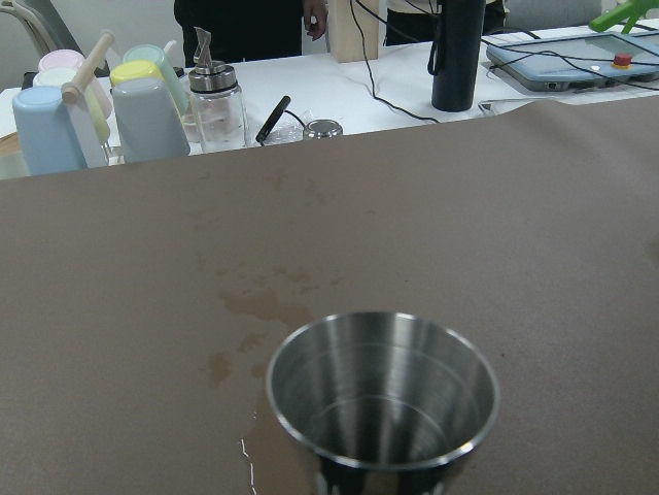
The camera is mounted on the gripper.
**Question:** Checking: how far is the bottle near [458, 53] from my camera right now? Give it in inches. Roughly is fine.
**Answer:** ~30 in

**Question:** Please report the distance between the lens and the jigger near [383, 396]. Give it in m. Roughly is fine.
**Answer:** ~0.21 m

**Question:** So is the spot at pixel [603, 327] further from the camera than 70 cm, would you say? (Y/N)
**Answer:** N

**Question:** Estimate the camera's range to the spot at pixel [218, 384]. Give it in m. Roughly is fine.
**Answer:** ~0.27 m

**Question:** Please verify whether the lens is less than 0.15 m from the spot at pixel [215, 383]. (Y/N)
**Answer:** N

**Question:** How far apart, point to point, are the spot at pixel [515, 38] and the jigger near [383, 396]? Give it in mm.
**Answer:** ~1169 mm

